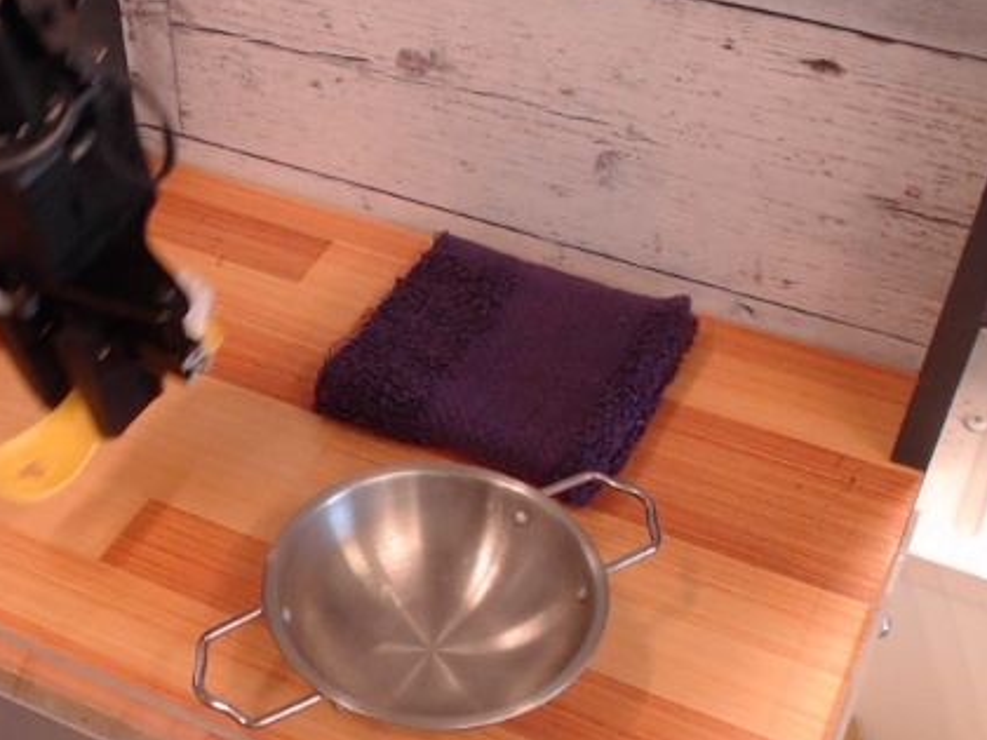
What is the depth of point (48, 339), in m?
0.447
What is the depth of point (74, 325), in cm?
41.1
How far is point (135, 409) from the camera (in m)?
0.451
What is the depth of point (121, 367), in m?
0.422
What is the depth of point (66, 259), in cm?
40.1
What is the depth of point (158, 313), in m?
0.390
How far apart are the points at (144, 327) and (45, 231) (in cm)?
4.0
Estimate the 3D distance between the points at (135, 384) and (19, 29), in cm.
12.2
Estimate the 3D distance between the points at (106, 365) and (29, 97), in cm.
8.4
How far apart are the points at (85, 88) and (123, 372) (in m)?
0.084
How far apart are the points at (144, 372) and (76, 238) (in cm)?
5.9
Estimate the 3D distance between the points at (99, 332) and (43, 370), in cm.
5.1
